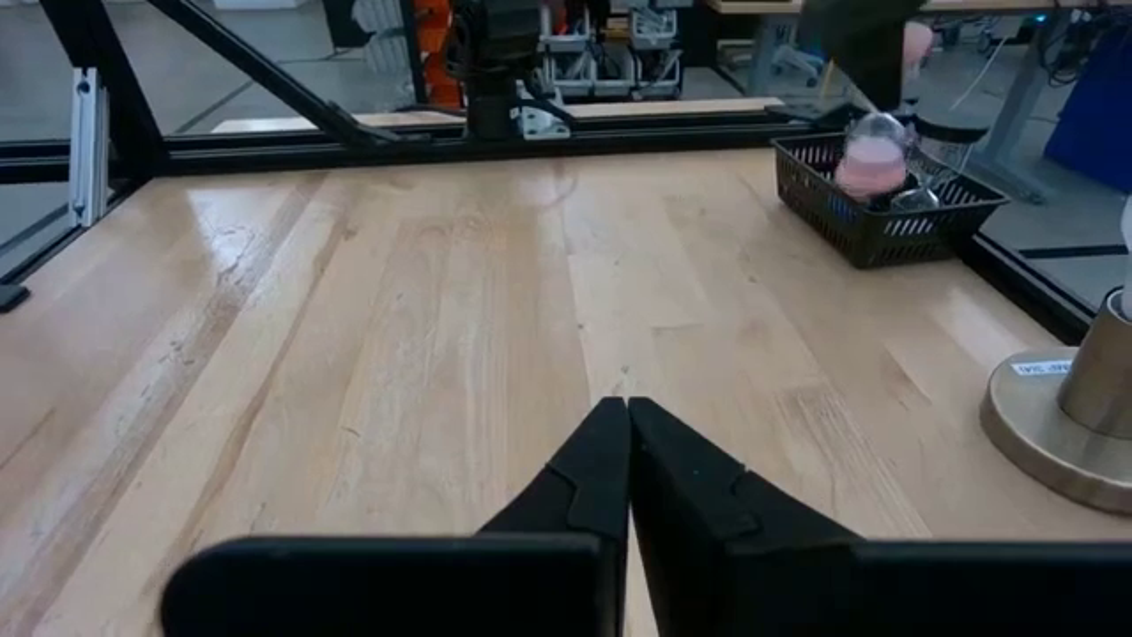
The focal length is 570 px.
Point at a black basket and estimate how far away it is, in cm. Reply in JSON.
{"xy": [881, 237], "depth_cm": 41.7}
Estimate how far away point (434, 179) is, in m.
0.592
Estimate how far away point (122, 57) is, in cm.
53.6
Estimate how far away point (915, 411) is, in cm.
31.5
